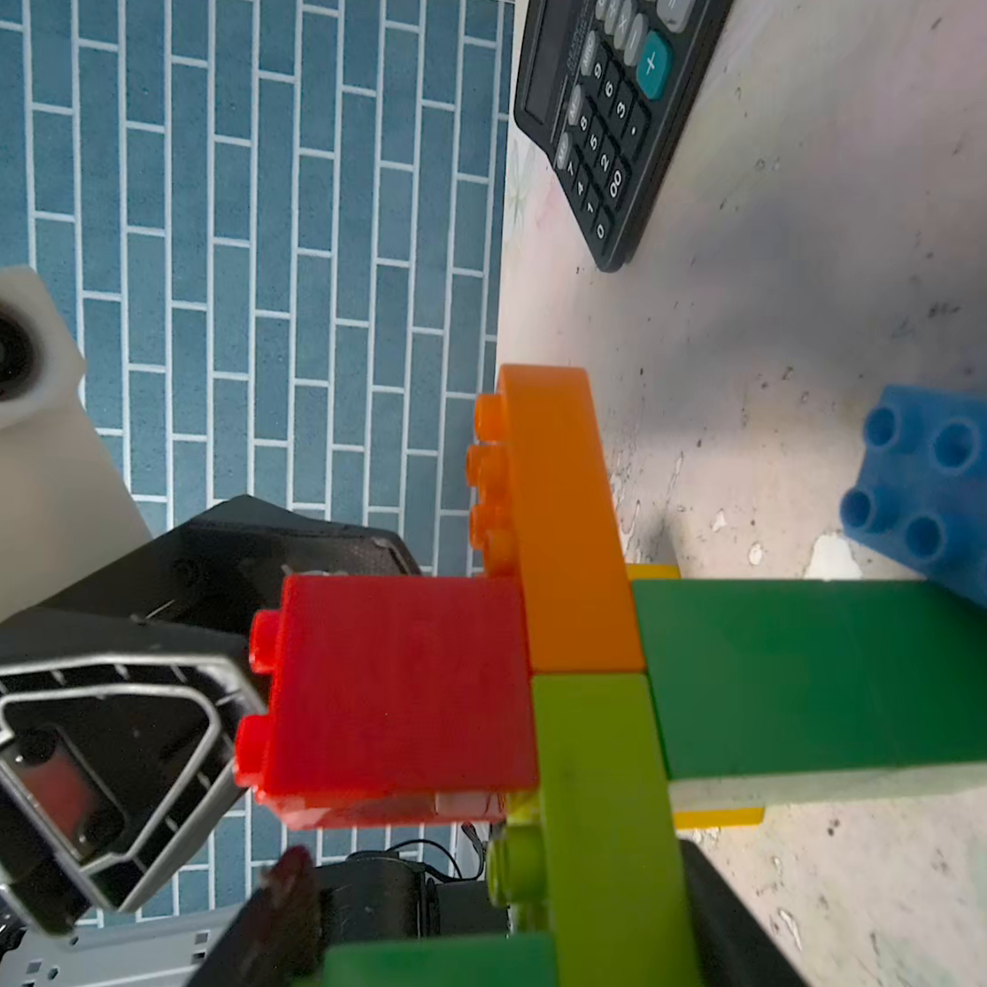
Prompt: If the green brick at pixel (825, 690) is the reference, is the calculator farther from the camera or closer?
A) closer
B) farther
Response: B

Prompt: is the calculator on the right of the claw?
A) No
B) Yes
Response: B

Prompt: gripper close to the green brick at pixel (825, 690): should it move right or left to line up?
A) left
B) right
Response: B

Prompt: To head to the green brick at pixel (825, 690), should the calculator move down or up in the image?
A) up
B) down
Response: B

